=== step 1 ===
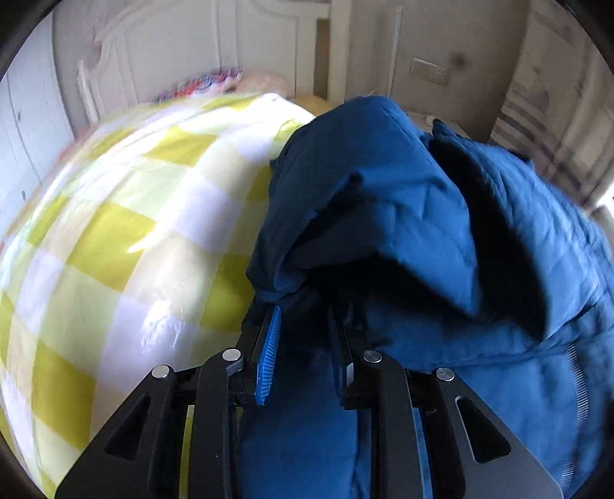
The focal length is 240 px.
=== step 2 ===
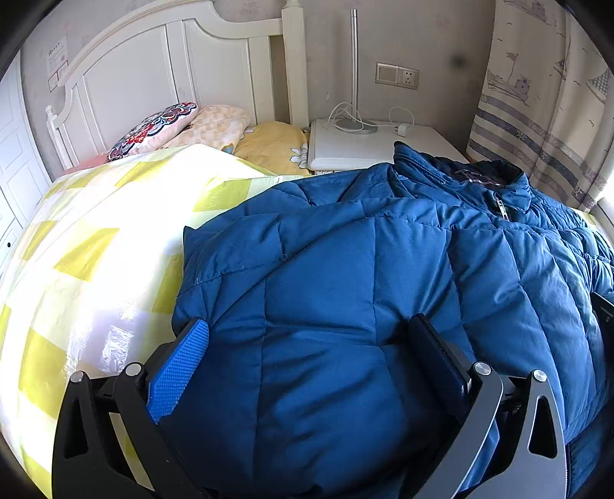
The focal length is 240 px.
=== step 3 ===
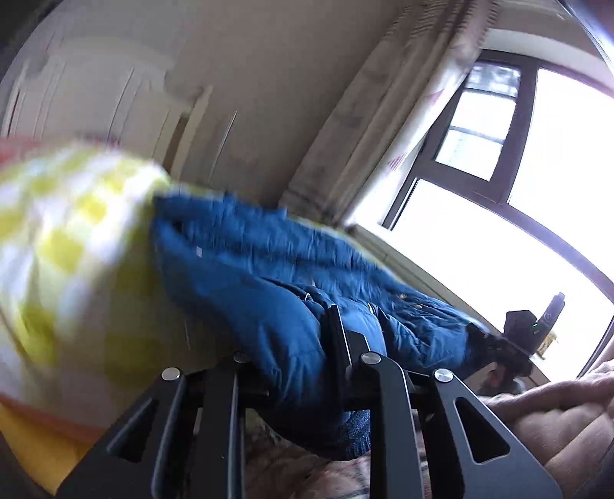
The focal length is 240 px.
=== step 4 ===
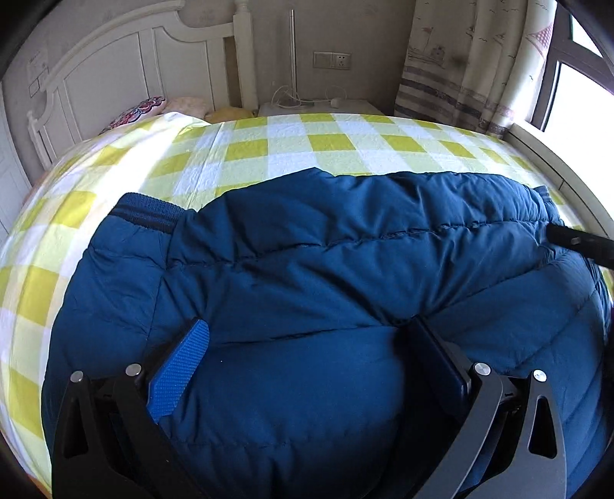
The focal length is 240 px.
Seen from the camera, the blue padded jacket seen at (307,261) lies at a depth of 11.9 cm.
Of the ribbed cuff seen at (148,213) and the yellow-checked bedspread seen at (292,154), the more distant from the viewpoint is the yellow-checked bedspread.
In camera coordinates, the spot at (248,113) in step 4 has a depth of 84.6 cm.
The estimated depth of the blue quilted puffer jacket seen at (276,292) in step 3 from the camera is 11.1 cm.
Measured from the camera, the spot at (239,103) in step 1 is 24.3 cm away.
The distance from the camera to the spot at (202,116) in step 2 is 64.5 cm.
